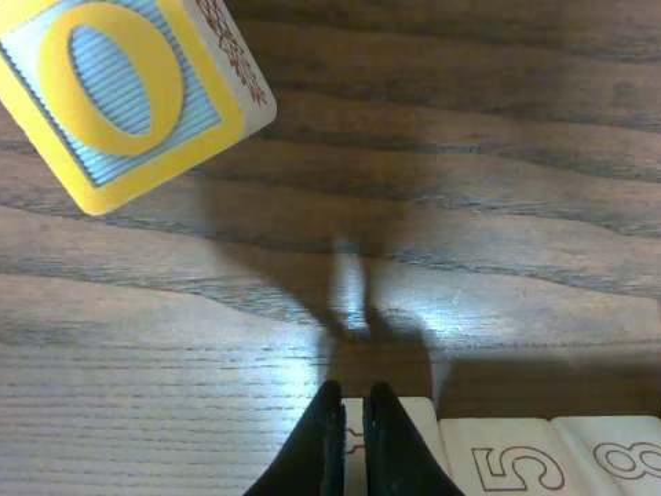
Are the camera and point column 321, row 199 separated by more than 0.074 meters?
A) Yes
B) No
A)
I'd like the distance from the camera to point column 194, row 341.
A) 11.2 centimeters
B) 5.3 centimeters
A)
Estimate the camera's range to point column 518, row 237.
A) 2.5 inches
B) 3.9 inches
B)
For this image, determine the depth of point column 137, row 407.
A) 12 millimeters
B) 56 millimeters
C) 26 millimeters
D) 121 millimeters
D)
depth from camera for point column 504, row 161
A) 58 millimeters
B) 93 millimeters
B)
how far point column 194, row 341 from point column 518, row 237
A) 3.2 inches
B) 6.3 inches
A)
